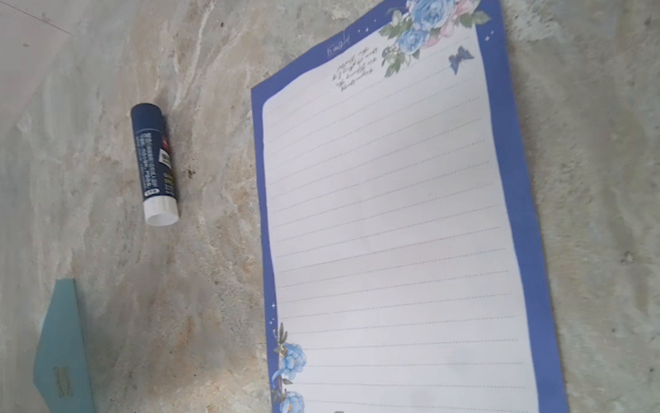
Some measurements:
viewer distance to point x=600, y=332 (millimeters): 149
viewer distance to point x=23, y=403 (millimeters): 523
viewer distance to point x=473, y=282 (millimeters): 181
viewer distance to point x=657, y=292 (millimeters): 140
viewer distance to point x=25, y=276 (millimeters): 560
